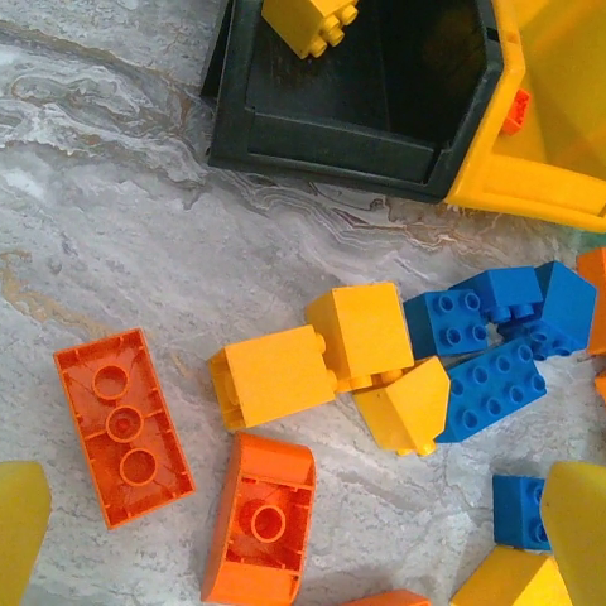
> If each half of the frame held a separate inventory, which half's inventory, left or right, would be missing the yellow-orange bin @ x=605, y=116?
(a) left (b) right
a
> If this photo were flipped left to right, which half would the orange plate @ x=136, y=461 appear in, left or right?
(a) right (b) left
a
